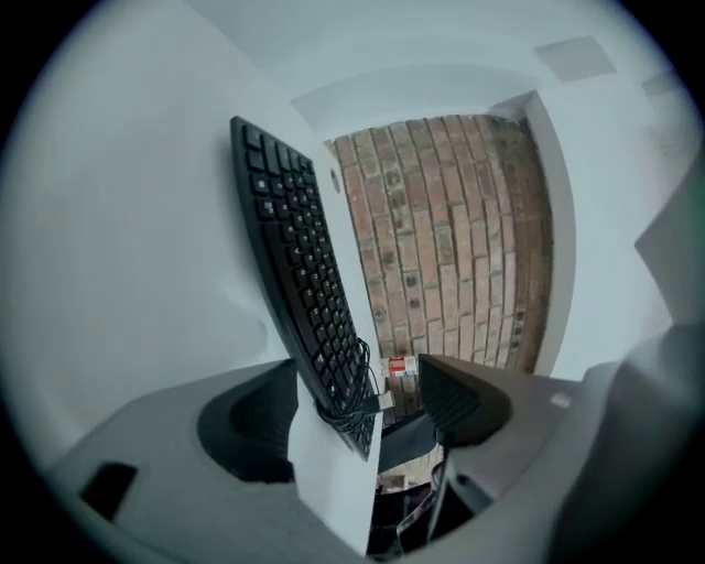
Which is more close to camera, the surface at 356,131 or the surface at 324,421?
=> the surface at 324,421
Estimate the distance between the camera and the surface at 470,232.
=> 458 mm
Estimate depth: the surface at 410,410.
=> 665 mm
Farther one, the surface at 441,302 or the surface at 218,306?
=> the surface at 441,302
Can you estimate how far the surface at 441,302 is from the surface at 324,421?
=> 496 mm
